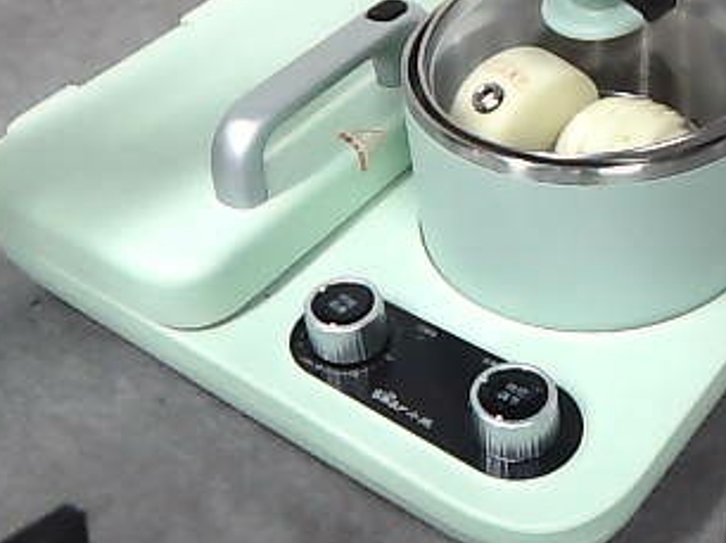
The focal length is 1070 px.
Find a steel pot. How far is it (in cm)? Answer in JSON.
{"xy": [589, 243], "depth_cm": 40.6}
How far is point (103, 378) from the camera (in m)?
0.524
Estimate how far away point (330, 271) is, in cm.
48.2
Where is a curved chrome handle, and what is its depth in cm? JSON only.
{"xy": [373, 36], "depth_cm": 49.2}
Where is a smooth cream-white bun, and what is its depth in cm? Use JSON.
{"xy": [520, 93], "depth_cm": 44.7}
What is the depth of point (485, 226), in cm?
42.4
